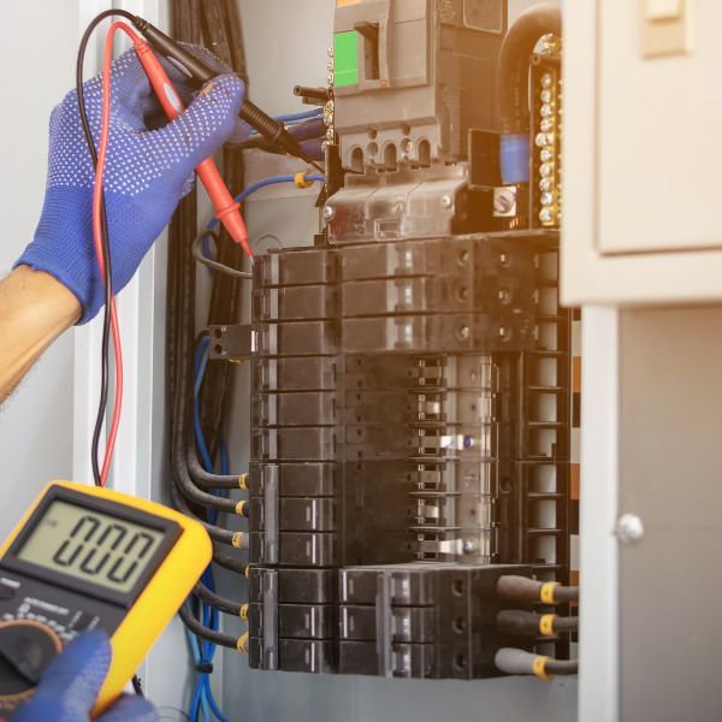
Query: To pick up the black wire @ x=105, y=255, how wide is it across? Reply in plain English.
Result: It's about 0.003 m across.
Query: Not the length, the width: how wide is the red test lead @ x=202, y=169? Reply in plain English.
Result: Maybe 0.010 m.
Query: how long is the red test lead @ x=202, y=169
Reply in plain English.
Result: Estimated 0.151 m.
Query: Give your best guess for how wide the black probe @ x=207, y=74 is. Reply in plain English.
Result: 0.012 m
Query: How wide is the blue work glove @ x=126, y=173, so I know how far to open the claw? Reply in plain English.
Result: Maybe 0.087 m.
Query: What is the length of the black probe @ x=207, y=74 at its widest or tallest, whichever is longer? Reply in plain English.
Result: 0.138 m.
